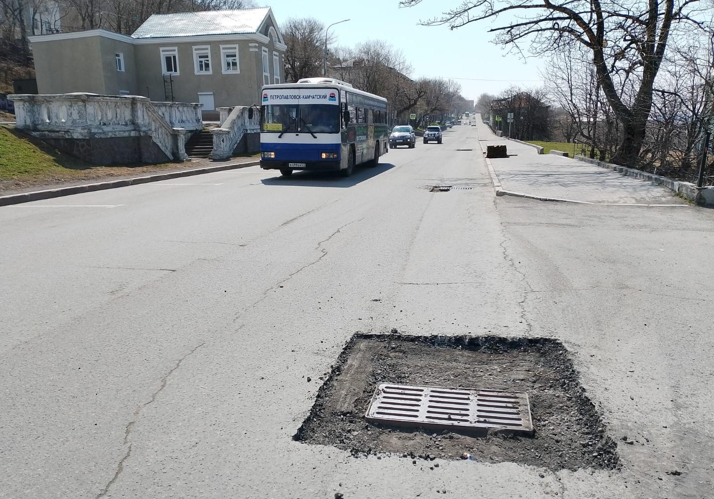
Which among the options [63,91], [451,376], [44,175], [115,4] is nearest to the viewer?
[451,376]

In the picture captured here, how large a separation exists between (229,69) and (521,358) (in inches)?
1652

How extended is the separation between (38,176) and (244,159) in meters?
11.8

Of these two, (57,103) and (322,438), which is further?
(57,103)

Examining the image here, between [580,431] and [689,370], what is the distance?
1370 millimetres

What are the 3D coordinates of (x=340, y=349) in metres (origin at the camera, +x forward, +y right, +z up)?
(4.41, -0.14, -0.82)

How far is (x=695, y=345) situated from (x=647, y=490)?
2219 millimetres

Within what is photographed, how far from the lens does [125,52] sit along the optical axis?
41375 mm

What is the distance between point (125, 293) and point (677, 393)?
17.1ft

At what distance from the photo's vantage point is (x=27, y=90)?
4459 centimetres

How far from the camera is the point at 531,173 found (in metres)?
19.3

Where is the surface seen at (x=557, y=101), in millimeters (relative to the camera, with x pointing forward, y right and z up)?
(25703, 9551, 7072)

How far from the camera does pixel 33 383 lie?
12.6ft

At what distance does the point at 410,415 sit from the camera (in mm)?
3438

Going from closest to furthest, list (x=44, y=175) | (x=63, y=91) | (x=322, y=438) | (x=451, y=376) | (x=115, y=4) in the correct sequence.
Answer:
(x=322, y=438)
(x=451, y=376)
(x=44, y=175)
(x=63, y=91)
(x=115, y=4)

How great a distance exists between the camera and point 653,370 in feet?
13.2

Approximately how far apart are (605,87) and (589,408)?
2070 cm

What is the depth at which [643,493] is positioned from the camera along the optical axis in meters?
2.70

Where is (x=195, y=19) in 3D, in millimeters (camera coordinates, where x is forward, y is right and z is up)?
(44094, -13181, 18870)

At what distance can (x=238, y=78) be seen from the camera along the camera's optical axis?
41.8m

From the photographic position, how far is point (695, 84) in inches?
589

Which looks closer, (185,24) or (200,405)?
(200,405)

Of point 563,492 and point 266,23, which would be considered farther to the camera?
point 266,23
